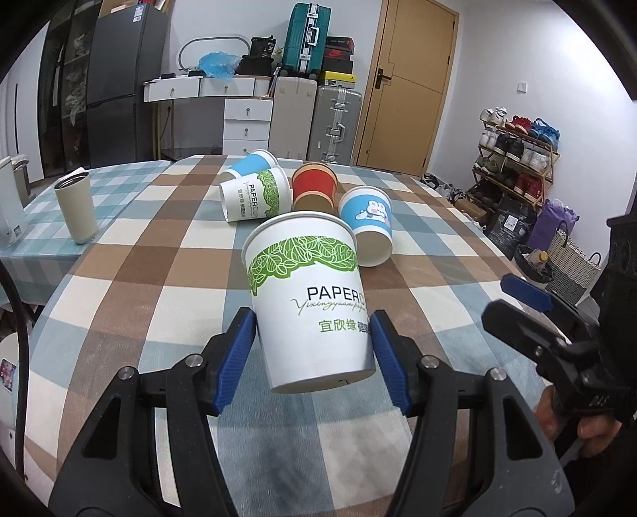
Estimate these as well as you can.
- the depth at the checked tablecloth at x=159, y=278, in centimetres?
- Its depth is about 26 cm.
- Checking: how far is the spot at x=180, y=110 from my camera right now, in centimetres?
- The camera is 232 cm from the spot at x=180, y=110.
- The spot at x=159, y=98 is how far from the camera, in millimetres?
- I'd say 1851 mm.
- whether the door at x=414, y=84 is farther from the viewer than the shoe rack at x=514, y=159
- yes
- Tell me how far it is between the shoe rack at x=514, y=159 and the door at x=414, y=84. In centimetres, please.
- approx 195 cm
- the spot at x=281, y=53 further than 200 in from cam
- no
